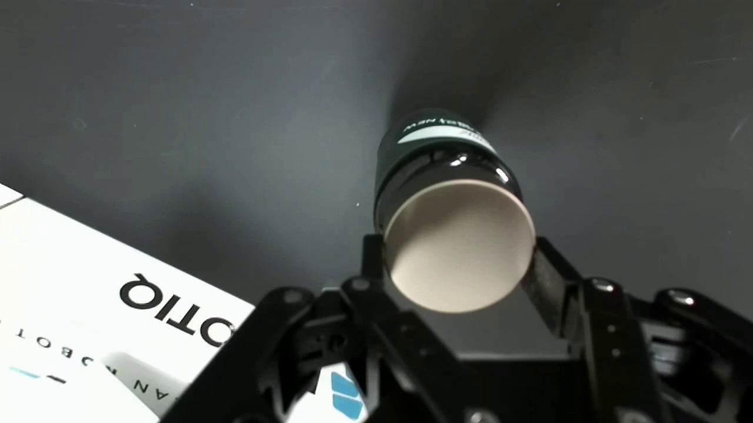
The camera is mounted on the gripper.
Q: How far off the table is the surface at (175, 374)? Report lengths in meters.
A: ~0.085 meters
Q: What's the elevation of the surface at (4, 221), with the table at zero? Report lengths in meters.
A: ~0.027 meters
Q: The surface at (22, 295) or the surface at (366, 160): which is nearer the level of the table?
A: the surface at (366, 160)
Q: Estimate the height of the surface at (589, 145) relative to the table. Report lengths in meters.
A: ~0.000 meters
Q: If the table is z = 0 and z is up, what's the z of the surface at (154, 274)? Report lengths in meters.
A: ~0.016 meters
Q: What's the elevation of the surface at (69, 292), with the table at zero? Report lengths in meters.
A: ~0.056 meters
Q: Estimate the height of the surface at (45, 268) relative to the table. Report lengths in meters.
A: ~0.047 meters
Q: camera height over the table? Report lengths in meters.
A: ~0.292 meters
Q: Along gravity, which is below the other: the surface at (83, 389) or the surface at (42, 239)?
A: the surface at (42, 239)
